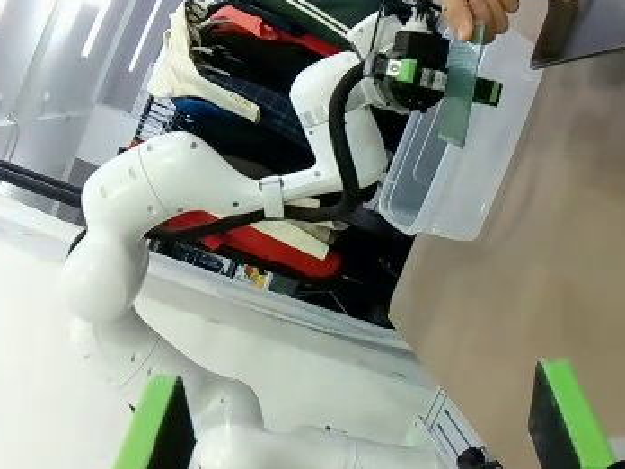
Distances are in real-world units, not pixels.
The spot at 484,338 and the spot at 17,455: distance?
82.1 cm
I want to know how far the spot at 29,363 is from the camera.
104.5 cm
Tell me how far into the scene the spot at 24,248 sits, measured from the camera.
105.4 cm
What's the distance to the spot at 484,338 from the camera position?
76.2 cm
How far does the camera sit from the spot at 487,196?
80.7 cm
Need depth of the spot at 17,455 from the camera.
103.6 cm
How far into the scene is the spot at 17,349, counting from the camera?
104.5 cm
